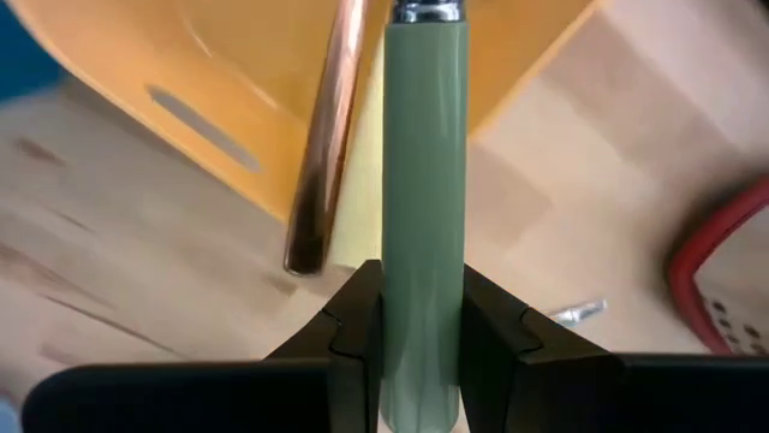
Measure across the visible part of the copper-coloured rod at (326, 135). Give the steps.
Physical span ≈ 1.4 cm
Edge pixels: (307, 131), (347, 140)
Span in the image = √((347 - 307)² + (140 - 131)²) = 41 px
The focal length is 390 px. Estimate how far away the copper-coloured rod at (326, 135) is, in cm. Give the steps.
Distance from the camera = focal length · physical span / span in the image = 390 · 1.4 / 41 = 13.3 cm
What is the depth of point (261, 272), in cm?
23.5
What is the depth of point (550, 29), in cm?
12.9
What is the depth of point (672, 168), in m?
0.230
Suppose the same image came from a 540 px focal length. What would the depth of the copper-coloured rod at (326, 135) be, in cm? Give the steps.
Distance from the camera = focal length · physical span / span in the image = 540 · 1.4 / 41 = 18.4 cm
